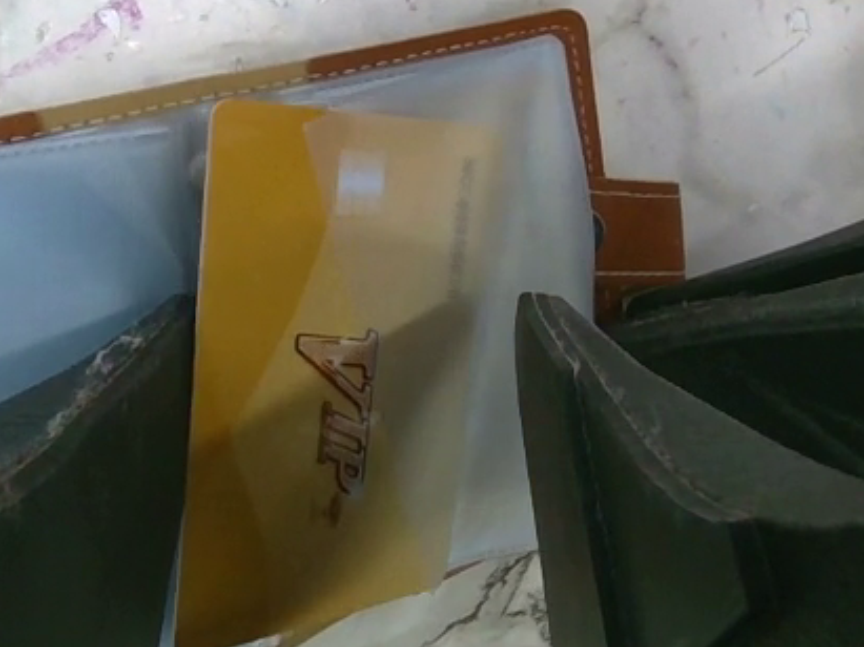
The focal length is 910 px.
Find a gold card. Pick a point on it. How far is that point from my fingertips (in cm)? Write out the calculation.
Where the fingertips would meet: pixel (365, 315), depth ≈ 14.9 cm
Gold card: pixel (347, 194), depth ≈ 14.7 cm
Forward = object depth − fingertip depth = 14.7 − 14.9 = -0.2 cm
Right of the fingertips ≈ -0.3 cm
Down from the fingertips ≈ -2.0 cm
Total distance = √(forward² + right² + down²) = √((-0.2)² + (-0.3)² + (-2.0)²) = 2.0 cm
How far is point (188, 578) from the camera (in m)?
0.135
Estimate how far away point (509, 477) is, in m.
0.174
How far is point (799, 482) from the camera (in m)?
0.073
